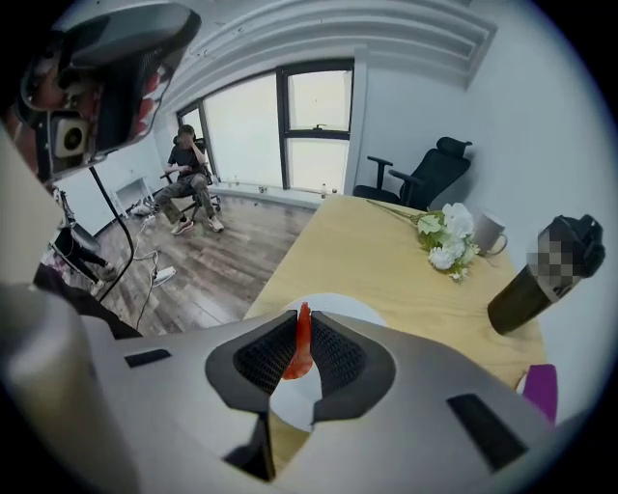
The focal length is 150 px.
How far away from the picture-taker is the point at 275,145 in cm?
186.9

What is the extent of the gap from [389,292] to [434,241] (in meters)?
0.145

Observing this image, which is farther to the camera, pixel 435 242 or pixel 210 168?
pixel 210 168

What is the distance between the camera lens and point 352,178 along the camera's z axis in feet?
4.945

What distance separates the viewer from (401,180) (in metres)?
1.300

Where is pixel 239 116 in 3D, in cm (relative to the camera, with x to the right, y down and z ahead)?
(-101.9, -195.4, 171.9)

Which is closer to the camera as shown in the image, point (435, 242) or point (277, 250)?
point (435, 242)

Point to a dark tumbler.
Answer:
(541, 275)

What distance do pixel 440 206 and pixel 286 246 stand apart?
63.85 inches

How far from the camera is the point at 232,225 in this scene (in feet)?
5.597

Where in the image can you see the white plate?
[340,311]

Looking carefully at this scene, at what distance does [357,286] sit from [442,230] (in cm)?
18.7

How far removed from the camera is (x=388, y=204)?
1.315 ft

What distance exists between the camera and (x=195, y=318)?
821mm

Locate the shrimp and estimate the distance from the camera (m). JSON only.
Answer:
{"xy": [298, 350], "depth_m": 0.097}

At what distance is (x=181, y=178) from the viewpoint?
1492mm

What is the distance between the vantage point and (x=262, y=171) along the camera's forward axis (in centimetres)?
224.4

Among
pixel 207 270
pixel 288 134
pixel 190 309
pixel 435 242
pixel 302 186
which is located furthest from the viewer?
pixel 302 186

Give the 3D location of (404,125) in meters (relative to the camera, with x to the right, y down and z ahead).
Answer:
(0.907, -1.084, 0.985)

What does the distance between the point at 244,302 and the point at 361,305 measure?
0.983 m
